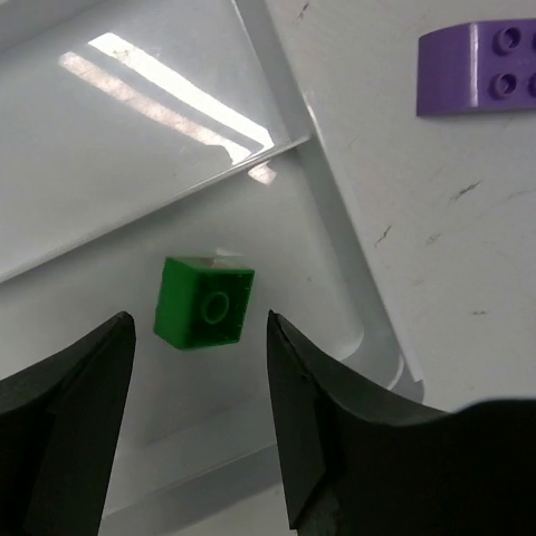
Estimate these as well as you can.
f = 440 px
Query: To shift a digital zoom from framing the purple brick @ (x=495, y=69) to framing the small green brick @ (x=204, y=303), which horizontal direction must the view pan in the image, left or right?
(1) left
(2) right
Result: 1
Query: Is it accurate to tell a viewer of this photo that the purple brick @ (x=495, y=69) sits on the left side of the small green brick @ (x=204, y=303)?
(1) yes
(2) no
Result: 2
